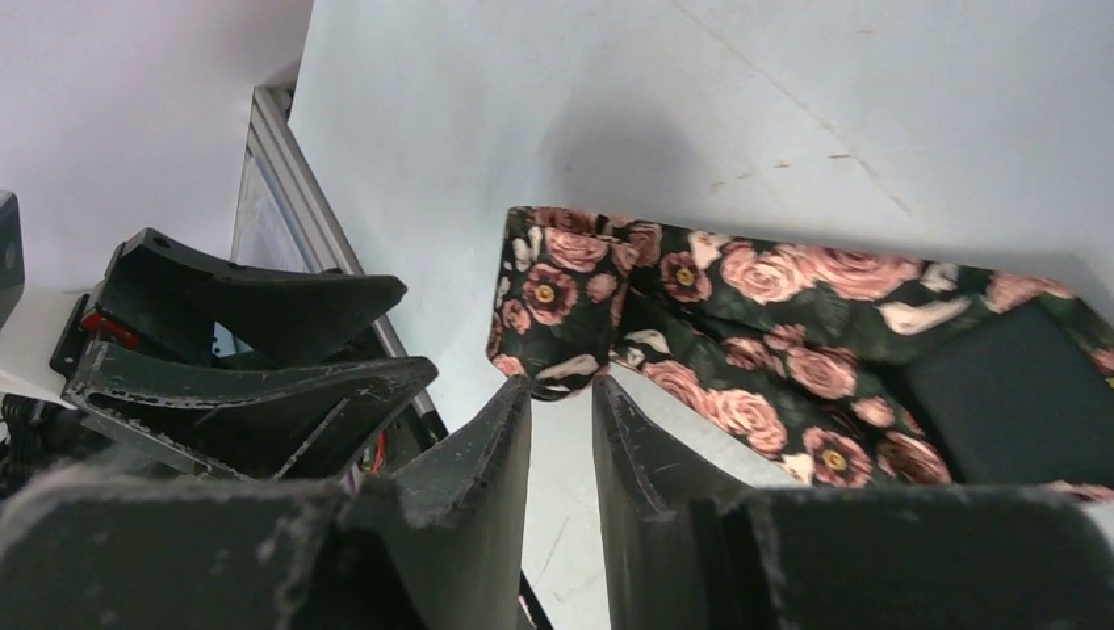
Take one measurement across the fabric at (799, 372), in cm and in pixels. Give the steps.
Real span ≈ 8.4 cm
Edge pixels: (785, 470), (817, 247)
Span in pixels = sqrt((817 - 785)^2 + (470 - 247)^2) = 225 px
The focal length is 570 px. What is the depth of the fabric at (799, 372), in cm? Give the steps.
Depth = focal length * real span / span in pixels = 570 * 8.4 / 225 = 21.3 cm
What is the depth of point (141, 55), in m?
0.47
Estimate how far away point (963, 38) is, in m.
0.16
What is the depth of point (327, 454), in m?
0.24
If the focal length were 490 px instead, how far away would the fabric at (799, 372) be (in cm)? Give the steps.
Depth = focal length * real span / span in pixels = 490 * 8.4 / 225 = 18.3 cm
